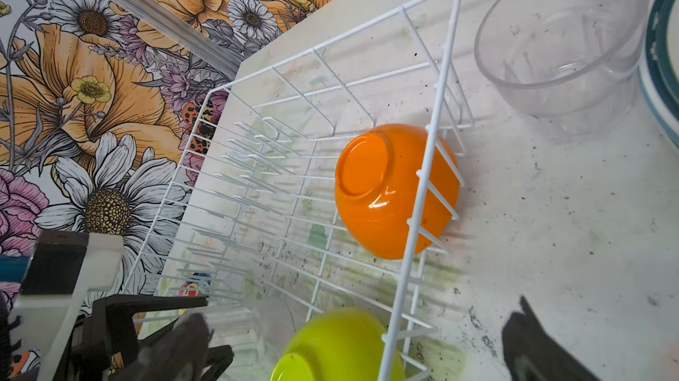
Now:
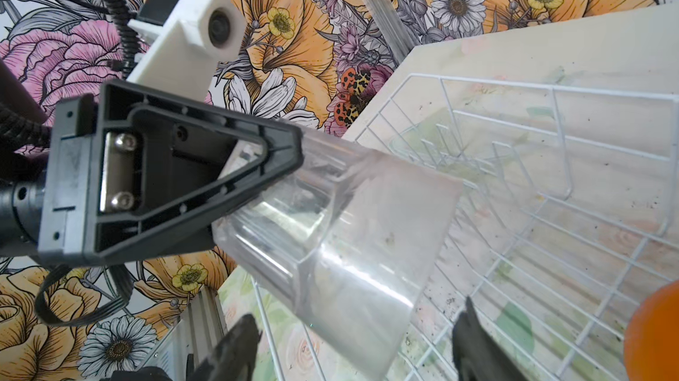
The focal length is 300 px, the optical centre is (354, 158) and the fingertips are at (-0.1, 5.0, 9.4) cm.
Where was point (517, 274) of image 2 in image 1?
[315, 203]
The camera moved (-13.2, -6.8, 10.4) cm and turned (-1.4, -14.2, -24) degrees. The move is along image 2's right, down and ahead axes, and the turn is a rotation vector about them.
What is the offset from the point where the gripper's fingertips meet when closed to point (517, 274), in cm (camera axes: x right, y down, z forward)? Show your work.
In image 1: (315, 203)
Lens distortion: small
With the camera's turn undone = (315, 203) rotated by (1.4, 14.2, 24) degrees = (374, 191)
Disparity in x = 374 - 517 = -143 px
Pixels from centre = 374 - 354 = 20 px
Depth = (focal length · move right - pixels from centre · move ahead) / disparity = (300 · (-13.2) - 20 · 10.4) / (-143) = (-3960 - 208) / (-143) = -4168 / (-143) = 29.1 cm
Right of the camera ≈ 15.9 cm
Down from the camera ≈ 10.6 cm
From the fingertips = (right, down, depth) - fingertips = (15.9, 10.6, 29.1) - (-0.1, 5.0, 9.4) = (16.0, 5.6, 19.7) cm
Between the fingers? no
